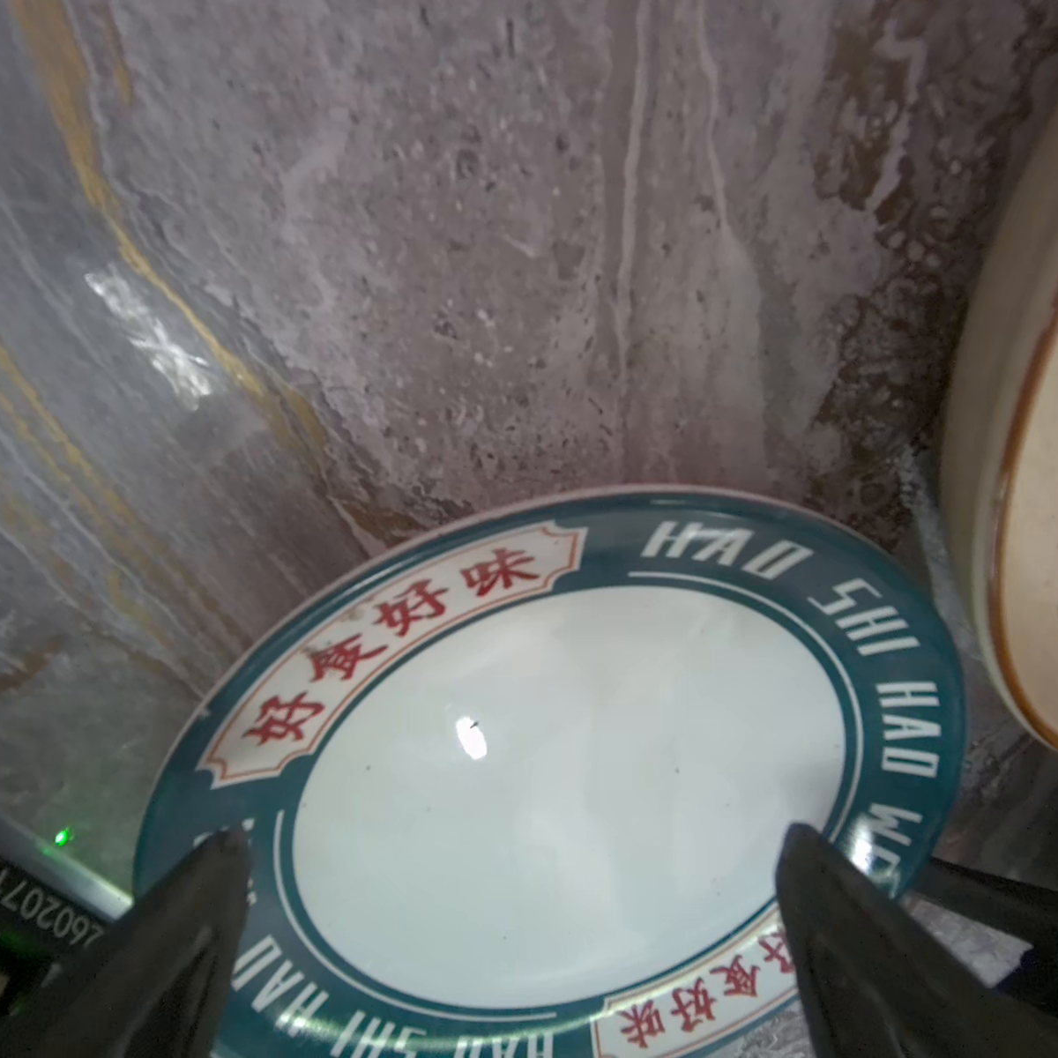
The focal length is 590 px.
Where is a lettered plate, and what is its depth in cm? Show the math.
Position in the image: (516, 755)
Opposite edges: (162, 773), (957, 773)
Span in pixels = 957 − 162 = 795 px
Real span ≈ 16.9 cm
Distance = focal length × real span ÷ span in pixels = 590 × 16.9 ÷ 795 = 12.5 cm
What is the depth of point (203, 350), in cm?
9.1
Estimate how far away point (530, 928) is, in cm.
15.8
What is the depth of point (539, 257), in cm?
9.4
